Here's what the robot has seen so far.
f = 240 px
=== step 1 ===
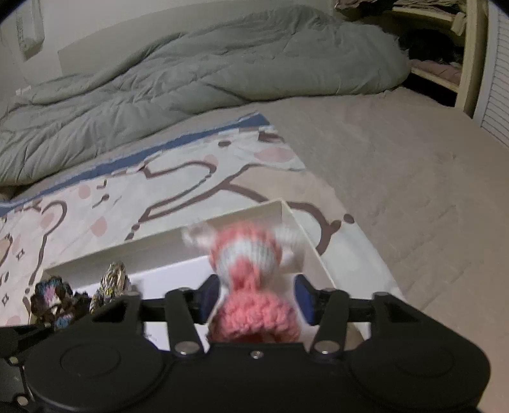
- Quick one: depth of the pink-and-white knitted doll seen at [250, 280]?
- 11.5 cm, roughly.
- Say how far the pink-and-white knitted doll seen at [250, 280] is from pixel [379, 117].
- It comes to 58.6 cm.
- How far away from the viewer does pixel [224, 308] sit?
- Maybe 10.1 cm.
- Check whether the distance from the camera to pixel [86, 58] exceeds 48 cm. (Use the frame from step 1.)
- yep
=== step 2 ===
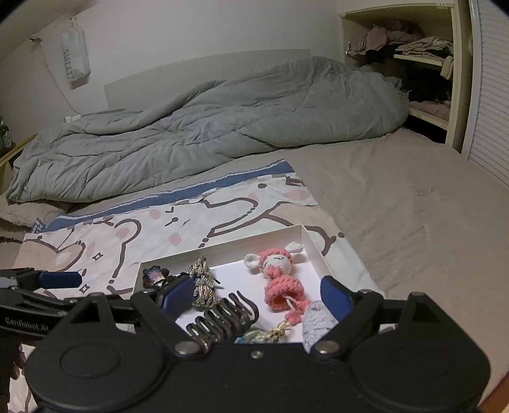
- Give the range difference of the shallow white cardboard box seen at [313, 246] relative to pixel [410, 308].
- It's 31.7 cm deeper.
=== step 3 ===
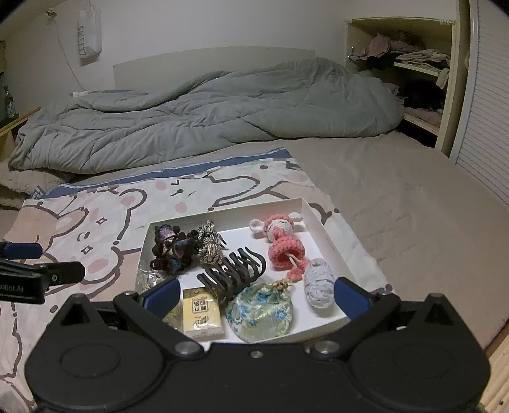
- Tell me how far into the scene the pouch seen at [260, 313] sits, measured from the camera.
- About 28.9 cm.
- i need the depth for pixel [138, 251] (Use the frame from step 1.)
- 23.3 cm or so.
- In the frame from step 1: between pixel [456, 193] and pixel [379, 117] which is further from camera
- I'd go with pixel [379, 117].
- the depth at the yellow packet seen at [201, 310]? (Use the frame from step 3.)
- 29.8 cm or so.
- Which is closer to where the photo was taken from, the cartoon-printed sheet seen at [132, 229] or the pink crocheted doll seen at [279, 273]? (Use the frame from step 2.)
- The pink crocheted doll is nearer.
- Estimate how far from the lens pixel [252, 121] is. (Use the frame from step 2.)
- Around 83.2 cm.
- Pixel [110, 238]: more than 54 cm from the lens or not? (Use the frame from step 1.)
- nope
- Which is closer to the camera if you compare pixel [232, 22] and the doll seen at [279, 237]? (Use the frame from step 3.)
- The doll seen at [279, 237] is nearer.
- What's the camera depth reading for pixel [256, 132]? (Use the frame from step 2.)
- I'd say 82.1 cm.
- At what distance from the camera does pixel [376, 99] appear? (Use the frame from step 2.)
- 85.0 cm.
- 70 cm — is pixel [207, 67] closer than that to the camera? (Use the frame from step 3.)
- nope
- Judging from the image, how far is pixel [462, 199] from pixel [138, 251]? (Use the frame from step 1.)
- Approximately 49.0 cm.
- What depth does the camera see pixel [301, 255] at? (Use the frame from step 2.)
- That's 42.4 cm.
